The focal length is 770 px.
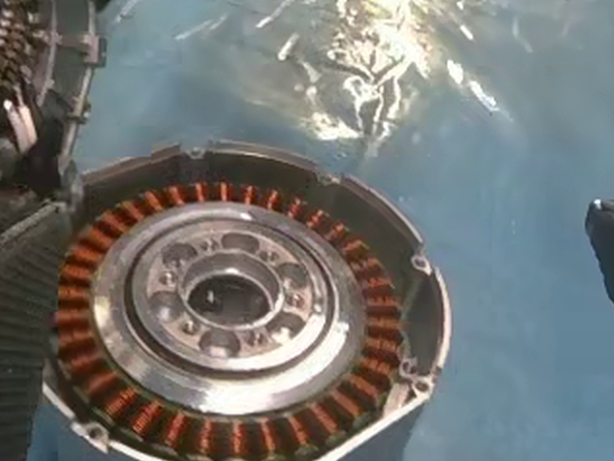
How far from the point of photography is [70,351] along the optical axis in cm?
15.1

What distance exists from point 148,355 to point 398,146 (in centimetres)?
14.3

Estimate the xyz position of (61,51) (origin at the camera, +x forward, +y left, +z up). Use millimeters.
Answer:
(172, 58, 42)

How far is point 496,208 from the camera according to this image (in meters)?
0.252

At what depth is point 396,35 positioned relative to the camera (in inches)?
12.71

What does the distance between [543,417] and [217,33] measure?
19.0cm

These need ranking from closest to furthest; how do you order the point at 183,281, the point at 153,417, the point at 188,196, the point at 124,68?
the point at 153,417, the point at 183,281, the point at 188,196, the point at 124,68

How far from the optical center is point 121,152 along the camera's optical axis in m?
0.244

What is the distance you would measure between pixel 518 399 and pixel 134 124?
0.482ft

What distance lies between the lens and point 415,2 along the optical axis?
13.69 inches

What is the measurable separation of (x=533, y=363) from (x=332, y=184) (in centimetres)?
7.2

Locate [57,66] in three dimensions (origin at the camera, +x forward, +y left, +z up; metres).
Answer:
(0.171, 0.058, 0.038)

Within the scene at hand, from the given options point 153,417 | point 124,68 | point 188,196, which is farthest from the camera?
point 124,68

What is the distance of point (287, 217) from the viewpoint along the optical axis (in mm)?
188

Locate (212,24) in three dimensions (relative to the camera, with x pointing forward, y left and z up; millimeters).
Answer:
(309, 39, 86)

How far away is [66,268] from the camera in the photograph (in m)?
0.165

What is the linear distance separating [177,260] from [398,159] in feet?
0.368

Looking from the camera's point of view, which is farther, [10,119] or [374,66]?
[374,66]

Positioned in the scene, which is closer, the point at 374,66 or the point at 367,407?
the point at 367,407

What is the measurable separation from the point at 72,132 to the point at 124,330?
0.053 meters

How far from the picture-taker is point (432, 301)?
0.564ft

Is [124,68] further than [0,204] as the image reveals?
Yes

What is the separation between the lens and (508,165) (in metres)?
0.269
